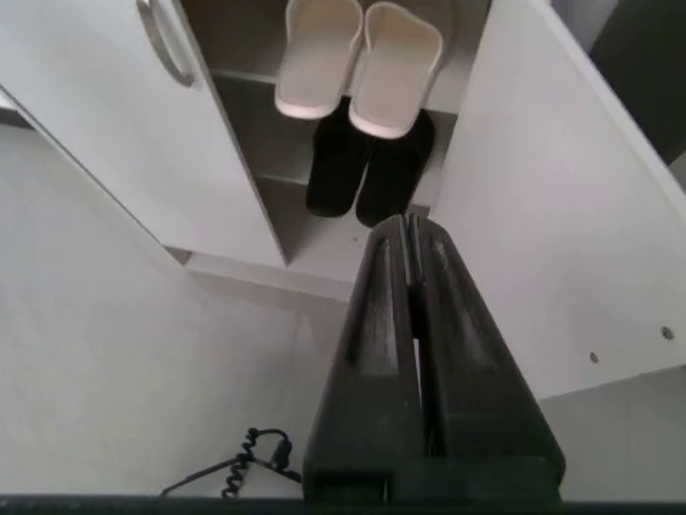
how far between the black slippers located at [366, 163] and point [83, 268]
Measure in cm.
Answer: 72.9 cm
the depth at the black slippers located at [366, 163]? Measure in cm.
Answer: 71.0 cm
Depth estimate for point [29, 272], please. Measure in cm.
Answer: 108.0 cm
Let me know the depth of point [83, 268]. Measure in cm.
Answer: 107.5 cm
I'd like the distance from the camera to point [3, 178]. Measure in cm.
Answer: 114.8 cm
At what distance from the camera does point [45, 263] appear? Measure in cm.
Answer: 108.4 cm
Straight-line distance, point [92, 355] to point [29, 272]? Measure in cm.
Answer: 25.5 cm
